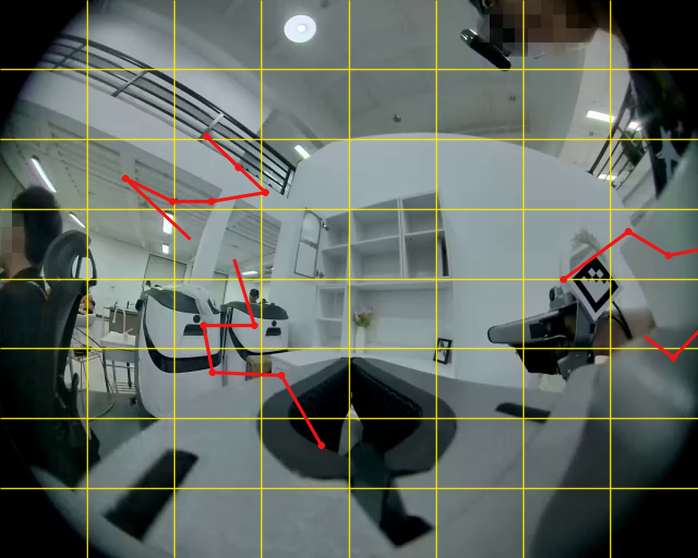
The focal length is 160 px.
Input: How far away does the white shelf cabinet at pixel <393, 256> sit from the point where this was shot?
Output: 1.30m.
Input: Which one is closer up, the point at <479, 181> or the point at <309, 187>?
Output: The point at <479, 181>.
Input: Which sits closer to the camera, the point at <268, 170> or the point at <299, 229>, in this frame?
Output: The point at <299, 229>.
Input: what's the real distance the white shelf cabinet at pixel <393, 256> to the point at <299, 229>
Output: 0.77m.
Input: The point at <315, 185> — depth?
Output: 2.14m.
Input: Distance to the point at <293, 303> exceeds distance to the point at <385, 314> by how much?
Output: 0.59m.
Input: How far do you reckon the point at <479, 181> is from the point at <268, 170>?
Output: 2.97m.
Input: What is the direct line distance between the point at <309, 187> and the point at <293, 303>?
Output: 1.67m.
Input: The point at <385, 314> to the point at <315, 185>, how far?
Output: 1.98m.
